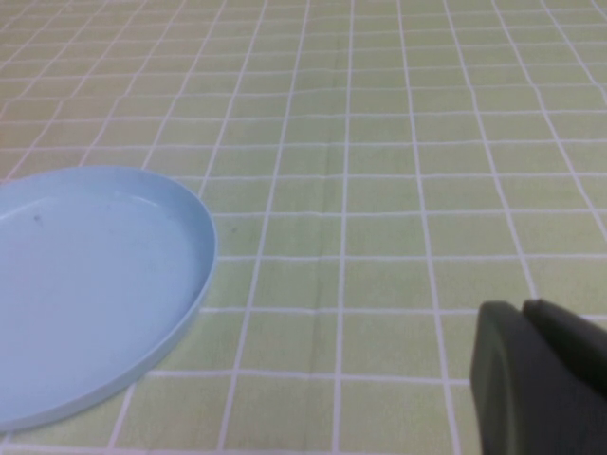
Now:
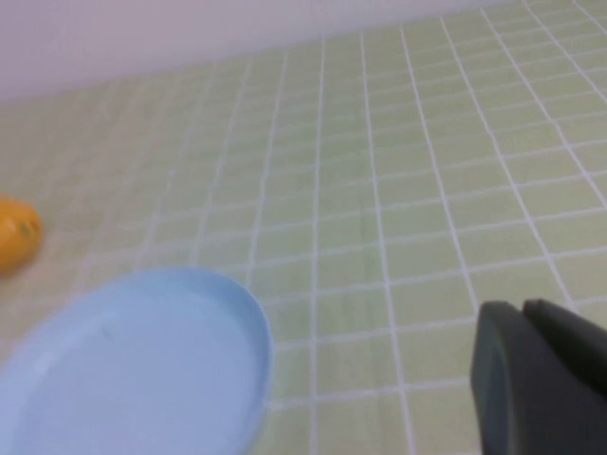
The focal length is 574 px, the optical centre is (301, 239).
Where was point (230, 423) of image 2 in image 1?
[160, 325]
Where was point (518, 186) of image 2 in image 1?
[489, 141]
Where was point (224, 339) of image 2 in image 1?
[165, 245]
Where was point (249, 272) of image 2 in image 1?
[203, 185]
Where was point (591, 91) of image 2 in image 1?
[575, 64]
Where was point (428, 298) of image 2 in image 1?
[383, 232]
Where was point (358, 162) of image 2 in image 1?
[333, 96]
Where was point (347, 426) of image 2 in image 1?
[281, 341]
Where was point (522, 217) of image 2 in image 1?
[488, 170]
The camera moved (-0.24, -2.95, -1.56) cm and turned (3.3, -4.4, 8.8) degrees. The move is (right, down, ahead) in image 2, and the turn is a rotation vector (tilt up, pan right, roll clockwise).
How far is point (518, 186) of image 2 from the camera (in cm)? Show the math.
Same point in image 1: (489, 141)
Lens distortion: small
Corrected for the turn = (489, 141) rotated by (-3.3, 4.4, -8.8) degrees = (522, 141)
Parallax in y = 141 - 186 = -45 px
Pixels from centre = 141 - 239 = -98 px
Depth = (focal length · move down - pixels from centre · move ahead) / parallax = (574 · (-2.95) - (-98) · (-1.56)) / (-45) = (-1693.3 - 152.88) / (-45) = -1846.18 / (-45) = 41.0 cm
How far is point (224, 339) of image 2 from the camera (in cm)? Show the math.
Same point in image 1: (165, 245)
Lens distortion: small
Corrected for the turn = (165, 245) rotated by (-3.3, 4.4, -8.8) degrees = (215, 295)
Parallax in y = 295 - 339 = -44 px
Pixels from centre = 295 - 239 = 56 px
Depth = (focal length · move down - pixels from centre · move ahead) / parallax = (574 · (-2.95) - 56 · (-1.56)) / (-44) = (-1693.3 - (-87.36)) / (-44) = -1605.94 / (-44) = 36.5 cm
